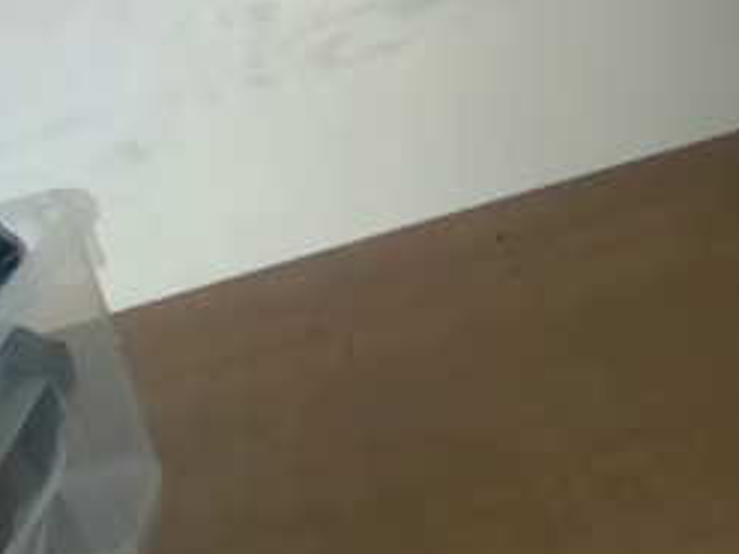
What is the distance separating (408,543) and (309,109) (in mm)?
308

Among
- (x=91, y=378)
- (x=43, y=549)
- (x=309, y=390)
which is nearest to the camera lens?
(x=43, y=549)

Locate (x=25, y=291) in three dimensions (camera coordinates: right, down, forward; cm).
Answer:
(-11.8, 0.5, 33.1)

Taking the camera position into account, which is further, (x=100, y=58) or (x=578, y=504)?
(x=100, y=58)

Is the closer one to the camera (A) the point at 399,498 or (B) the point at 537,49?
(A) the point at 399,498

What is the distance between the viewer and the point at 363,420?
0.448 metres

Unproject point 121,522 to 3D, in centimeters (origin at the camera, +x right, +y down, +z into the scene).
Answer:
(-10.6, 10.4, 40.4)

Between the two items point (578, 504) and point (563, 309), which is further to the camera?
point (563, 309)

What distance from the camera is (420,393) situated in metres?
0.455

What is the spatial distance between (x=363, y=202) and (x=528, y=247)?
0.381 ft

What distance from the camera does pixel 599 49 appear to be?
59.6cm

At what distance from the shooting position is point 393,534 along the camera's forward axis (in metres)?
0.373

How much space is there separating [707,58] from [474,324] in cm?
24.3

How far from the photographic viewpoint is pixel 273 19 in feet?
1.869

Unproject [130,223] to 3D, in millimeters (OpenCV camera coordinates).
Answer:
(-151, -33, 612)

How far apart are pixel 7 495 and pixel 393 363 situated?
0.213m

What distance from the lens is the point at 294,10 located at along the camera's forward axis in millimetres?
568

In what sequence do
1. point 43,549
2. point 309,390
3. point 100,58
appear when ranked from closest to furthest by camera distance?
point 43,549 < point 309,390 < point 100,58

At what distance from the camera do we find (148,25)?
564 millimetres

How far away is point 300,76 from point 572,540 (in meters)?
0.339

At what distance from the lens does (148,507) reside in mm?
419

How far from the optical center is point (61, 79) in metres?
0.571

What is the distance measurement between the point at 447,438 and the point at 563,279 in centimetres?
13.8
